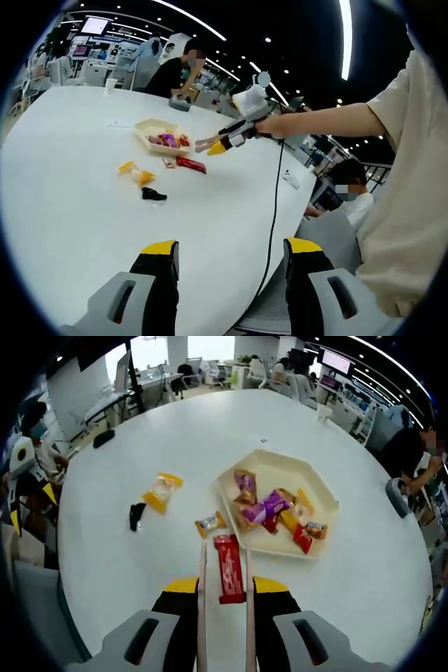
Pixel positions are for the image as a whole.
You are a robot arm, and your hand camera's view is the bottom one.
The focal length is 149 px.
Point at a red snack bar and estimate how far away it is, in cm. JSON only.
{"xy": [229, 568], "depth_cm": 17.7}
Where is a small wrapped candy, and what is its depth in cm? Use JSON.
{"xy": [210, 523], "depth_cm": 21.4}
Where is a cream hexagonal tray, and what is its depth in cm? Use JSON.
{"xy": [318, 493], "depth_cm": 24.4}
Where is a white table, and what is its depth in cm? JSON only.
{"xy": [126, 567], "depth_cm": 17.6}
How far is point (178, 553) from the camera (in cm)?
19.6
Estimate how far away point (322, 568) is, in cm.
18.7
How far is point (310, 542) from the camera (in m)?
0.190
